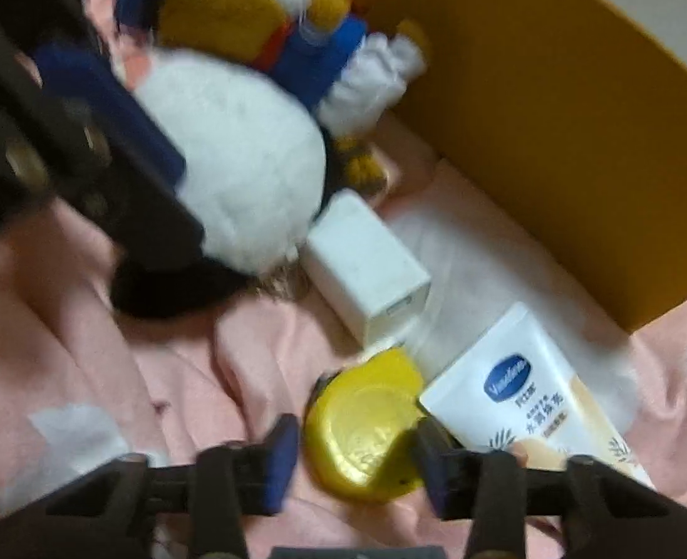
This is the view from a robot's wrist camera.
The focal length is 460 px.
1. What's the camera's distance to the yellow round tin at (364, 435) in cm? Roughly is fine. Return JSON.
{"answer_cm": 15}
2. What's the camera's distance to the white Vaseline tube at (517, 397) in cm? Roughly is fine. Return JSON.
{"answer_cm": 16}
3. What's the camera's distance to the spot at pixel (278, 290) in cm? Roughly is fine. Return JSON.
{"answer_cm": 18}
4. What's the camera's distance to the spot at pixel (607, 214) in cm? Roughly is fine. Return JSON.
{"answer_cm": 16}
